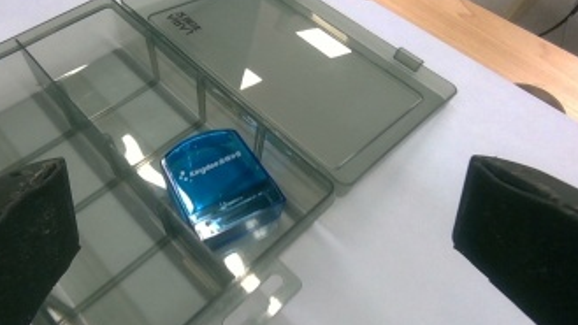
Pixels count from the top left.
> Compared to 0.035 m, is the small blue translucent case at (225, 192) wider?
yes
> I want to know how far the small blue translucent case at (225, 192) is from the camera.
That's 20 cm.
